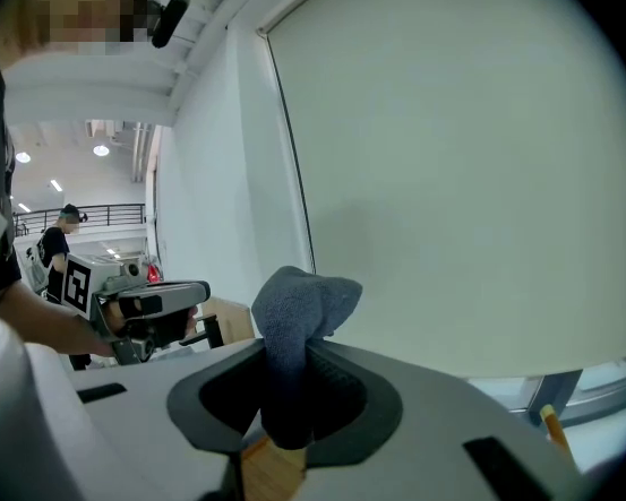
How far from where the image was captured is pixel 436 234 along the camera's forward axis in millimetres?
391

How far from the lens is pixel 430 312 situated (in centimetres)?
40.1

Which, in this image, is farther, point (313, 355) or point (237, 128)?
point (237, 128)

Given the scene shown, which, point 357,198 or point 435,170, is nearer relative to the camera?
point 435,170

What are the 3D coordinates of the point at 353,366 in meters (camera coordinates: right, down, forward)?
(0.020, 0.053, 0.068)

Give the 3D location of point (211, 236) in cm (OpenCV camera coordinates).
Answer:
(-44.5, -6.3, 66.7)

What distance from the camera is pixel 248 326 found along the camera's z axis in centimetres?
50.9

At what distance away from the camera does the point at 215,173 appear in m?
0.603

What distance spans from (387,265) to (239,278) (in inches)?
18.57

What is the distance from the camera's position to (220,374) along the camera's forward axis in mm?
55

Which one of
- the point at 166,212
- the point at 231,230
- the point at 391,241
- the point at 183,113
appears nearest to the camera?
the point at 391,241

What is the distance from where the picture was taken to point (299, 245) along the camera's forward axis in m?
0.625

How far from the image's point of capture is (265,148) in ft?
1.806

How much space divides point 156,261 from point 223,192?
17.683ft

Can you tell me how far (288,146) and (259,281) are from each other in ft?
1.806

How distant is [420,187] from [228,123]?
695mm

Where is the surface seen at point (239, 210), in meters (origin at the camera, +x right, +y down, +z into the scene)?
(-0.232, -0.128, 0.504)

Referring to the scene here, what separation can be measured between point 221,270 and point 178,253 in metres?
0.872

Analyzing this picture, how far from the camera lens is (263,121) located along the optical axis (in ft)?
1.843

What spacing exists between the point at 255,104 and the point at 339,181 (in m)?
0.471

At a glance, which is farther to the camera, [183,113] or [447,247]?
[183,113]

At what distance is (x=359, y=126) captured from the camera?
1.570 ft

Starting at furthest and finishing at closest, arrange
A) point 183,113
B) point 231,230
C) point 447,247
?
point 183,113, point 231,230, point 447,247
